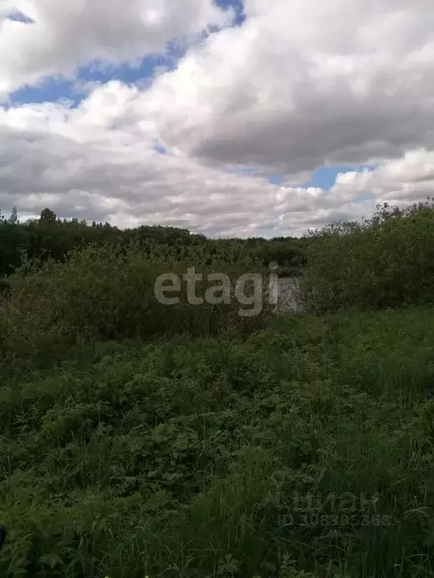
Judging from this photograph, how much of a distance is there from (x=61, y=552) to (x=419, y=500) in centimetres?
197

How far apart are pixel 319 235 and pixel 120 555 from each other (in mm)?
10272

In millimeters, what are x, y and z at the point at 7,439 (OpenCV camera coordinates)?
(-1752, 1266, 3766)

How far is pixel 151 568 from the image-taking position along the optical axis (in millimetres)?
2131

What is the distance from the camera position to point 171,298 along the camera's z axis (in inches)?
282

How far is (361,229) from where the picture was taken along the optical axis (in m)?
11.6

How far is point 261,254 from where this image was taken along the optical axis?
934 centimetres

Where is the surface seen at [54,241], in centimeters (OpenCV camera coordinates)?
(-918, -266, 2539)

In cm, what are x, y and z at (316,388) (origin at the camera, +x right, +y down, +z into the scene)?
(92, 93, 417)

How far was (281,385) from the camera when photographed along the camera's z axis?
4.56m

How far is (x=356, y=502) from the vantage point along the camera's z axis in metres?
2.55

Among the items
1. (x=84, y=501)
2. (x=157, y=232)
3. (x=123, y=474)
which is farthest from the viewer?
(x=157, y=232)

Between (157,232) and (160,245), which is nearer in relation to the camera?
(160,245)

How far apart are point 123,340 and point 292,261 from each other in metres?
7.30

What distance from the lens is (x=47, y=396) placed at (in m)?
4.35

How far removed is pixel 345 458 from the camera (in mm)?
2914

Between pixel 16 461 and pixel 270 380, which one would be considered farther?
pixel 270 380

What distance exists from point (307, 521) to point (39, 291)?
5279 millimetres

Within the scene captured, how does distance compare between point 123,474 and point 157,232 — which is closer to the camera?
point 123,474

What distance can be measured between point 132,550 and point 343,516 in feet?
3.76

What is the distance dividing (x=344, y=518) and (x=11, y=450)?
2.54m

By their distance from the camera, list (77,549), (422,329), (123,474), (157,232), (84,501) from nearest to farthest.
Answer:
(77,549)
(84,501)
(123,474)
(422,329)
(157,232)

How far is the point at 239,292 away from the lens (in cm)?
771
